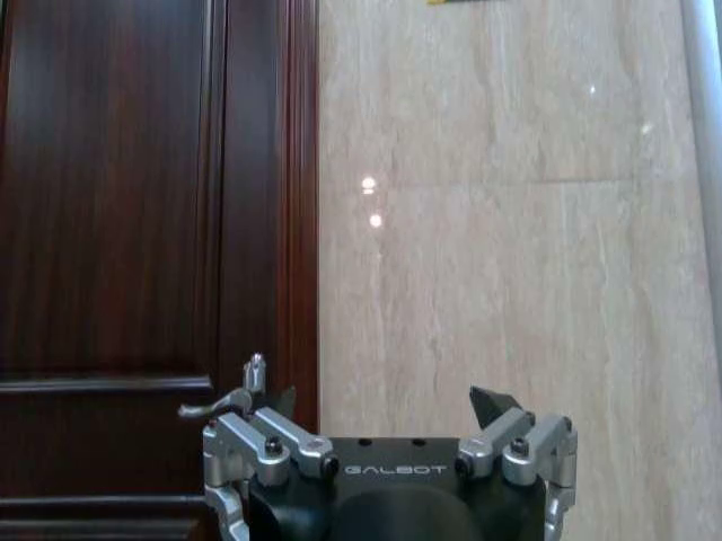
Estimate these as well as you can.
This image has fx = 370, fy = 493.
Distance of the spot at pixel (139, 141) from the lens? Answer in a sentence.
From where the picture was taken, the spot at pixel (139, 141) is about 646 millimeters away.
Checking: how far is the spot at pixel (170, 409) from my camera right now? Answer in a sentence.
The spot at pixel (170, 409) has a depth from the camera of 593 millimeters.
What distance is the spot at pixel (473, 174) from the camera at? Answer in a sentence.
The depth of the spot at pixel (473, 174) is 504 millimeters.
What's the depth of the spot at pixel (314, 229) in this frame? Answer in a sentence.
From the lens, the spot at pixel (314, 229) is about 495 millimeters away.
